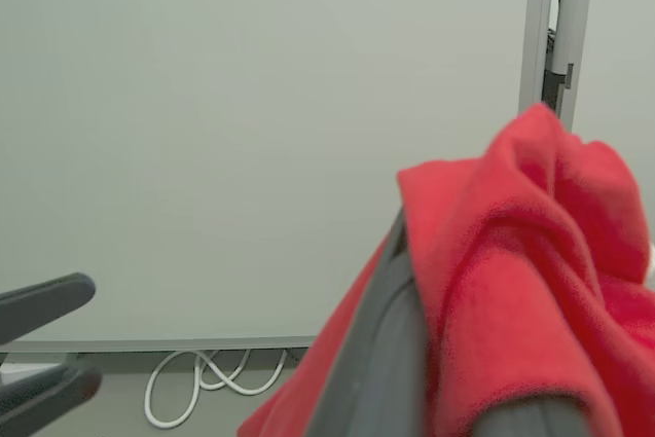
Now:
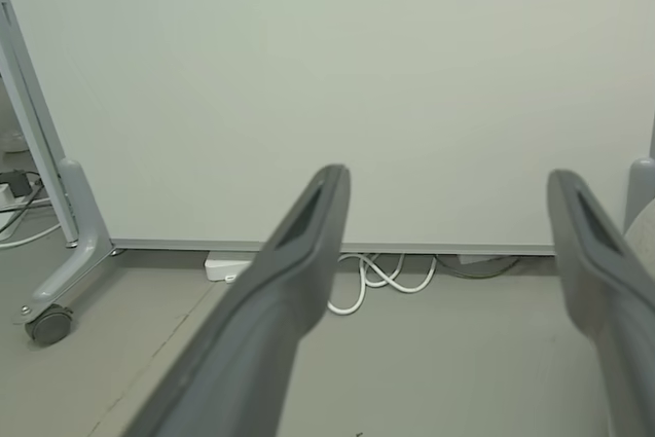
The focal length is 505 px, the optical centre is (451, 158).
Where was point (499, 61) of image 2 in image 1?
[348, 140]
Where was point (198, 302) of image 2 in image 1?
out of view
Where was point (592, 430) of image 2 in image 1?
out of view
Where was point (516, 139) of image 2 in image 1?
[370, 222]
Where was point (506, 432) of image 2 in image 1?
out of view
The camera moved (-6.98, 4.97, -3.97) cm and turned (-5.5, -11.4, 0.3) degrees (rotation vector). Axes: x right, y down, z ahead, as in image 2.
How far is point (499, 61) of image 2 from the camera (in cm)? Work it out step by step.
Same point in image 1: (348, 140)
Lens distortion: small
With the camera's turn undone = (348, 140) rotated by (5.5, 11.4, -0.3) degrees = (449, 92)
Shift in x = 449 - 499 = -50 px
Pixels from centre = 449 - 451 = -2 px
Depth = (focal length · move right - pixels from centre · move ahead) / shift = (505 · (-6.98) - (-2) · (-3.97)) / (-50) = (-3524.9 - 7.94) / (-50) = -3532.84 / (-50) = 70.7 cm
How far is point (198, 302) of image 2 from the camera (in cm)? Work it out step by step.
Same point in image 1: out of view, so can't triangulate
Depth by eye ≈ 87.7 cm
